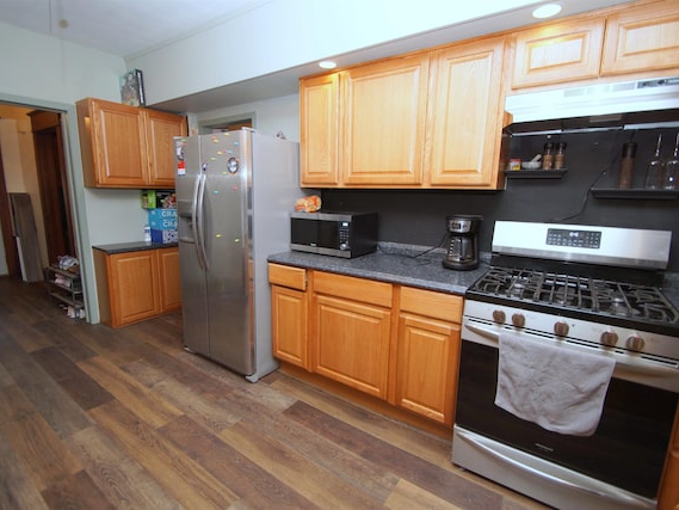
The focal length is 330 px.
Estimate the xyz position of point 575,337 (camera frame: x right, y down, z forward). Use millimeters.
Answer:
(971, 338, 1346)

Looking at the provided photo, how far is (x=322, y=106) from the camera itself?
2.38m

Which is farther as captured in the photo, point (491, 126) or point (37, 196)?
point (37, 196)

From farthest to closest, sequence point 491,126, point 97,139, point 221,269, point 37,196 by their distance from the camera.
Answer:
1. point 37,196
2. point 97,139
3. point 221,269
4. point 491,126

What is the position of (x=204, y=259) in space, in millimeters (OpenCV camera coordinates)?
(-1033, 37, 2524)

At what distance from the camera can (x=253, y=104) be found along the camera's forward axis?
3.19 m

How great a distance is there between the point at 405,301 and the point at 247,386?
1.38 m

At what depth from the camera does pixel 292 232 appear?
256 centimetres

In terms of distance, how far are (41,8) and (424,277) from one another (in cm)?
339

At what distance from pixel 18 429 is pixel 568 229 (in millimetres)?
3339

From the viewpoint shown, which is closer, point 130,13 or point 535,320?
point 535,320

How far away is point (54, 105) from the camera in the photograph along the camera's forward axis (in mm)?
3032

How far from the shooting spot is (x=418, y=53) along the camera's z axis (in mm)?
1979

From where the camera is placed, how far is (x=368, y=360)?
2.05 metres

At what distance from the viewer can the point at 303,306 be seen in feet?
7.54

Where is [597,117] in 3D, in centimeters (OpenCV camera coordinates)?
(124, -66, 158)

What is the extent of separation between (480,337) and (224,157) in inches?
76.7

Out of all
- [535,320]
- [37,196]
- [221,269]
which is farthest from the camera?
[37,196]

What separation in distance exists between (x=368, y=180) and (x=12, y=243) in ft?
19.3

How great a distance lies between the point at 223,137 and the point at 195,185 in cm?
45

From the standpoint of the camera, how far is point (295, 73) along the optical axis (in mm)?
2382

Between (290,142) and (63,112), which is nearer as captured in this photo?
(290,142)

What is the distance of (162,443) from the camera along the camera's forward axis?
1832mm
